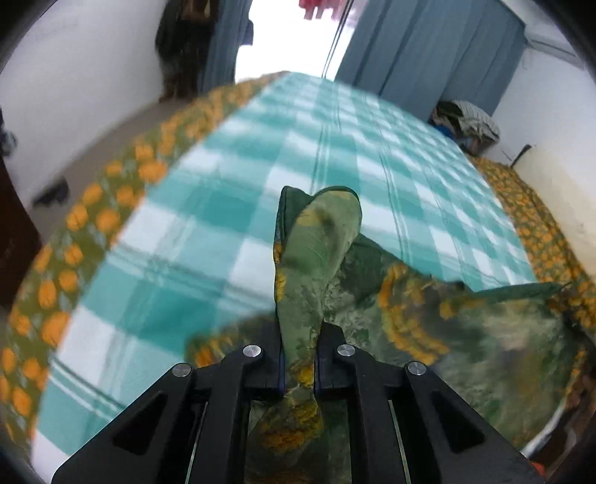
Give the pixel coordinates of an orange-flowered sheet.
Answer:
(74, 238)

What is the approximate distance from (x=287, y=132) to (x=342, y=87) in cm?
92.0

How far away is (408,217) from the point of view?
0.396 m

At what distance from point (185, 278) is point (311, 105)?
663 millimetres

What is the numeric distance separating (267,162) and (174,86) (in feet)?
6.449

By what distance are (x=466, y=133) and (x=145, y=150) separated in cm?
241.9

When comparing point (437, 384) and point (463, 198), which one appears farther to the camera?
point (463, 198)

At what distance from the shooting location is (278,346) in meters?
0.080

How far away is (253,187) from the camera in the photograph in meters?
0.316

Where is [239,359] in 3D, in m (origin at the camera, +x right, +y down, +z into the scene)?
(-0.020, 0.039, 0.070)

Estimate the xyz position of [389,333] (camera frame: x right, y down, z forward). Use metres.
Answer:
(0.084, 0.081, 0.189)

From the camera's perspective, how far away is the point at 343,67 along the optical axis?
1.512 metres

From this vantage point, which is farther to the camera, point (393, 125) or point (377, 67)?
point (377, 67)

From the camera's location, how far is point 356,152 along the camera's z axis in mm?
496

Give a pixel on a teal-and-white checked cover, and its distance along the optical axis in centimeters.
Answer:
(260, 208), 29.6 centimeters

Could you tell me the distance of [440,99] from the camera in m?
1.566

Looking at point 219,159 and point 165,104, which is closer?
point 219,159

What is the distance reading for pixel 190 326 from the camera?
184mm

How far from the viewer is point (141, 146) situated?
0.300 m
